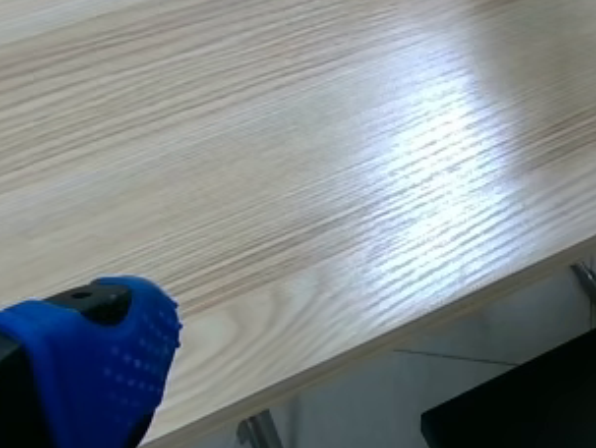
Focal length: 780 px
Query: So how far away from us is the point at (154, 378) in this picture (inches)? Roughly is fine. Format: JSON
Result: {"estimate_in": 4}
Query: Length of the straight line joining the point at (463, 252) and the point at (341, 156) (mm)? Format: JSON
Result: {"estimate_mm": 66}
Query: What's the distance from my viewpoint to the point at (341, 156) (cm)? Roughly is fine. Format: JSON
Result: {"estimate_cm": 32}
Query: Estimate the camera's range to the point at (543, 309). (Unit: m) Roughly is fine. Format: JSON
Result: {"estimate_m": 1.04}
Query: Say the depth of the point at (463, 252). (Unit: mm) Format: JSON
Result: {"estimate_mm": 285}
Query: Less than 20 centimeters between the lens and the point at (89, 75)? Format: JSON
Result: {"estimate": false}
